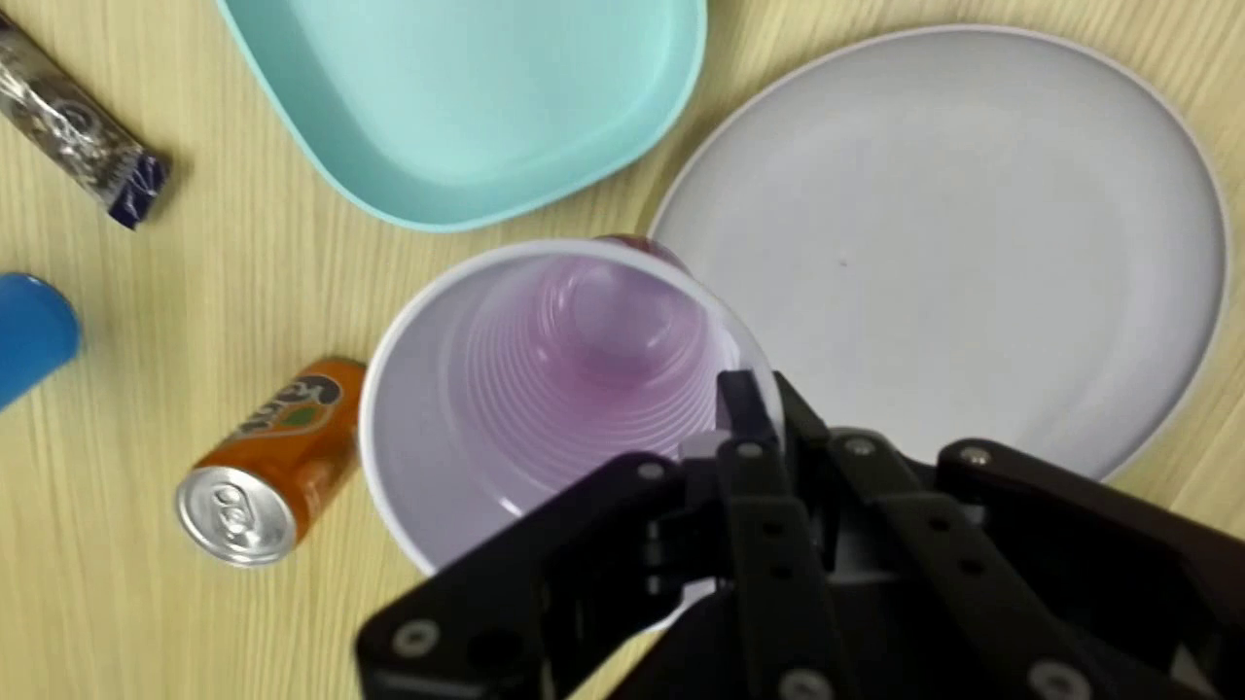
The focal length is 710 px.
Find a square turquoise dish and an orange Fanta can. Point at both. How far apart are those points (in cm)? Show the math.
Square turquoise dish: at (468, 107), depth ≈ 33.1 cm
Orange Fanta can: at (281, 458), depth ≈ 31.1 cm
Gap in the image plane ≈ 17.7 cm
Depth gap = 33.1 − 31.1 = 2.0 cm
Distance = √(gap in the image plane² + depth gap²) = √(17.7² + 2.0²) = 17.8 cm
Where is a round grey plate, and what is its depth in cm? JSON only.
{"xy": [944, 244], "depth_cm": 32.9}
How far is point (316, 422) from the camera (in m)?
0.336
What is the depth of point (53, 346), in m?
0.379
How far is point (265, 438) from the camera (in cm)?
31.7
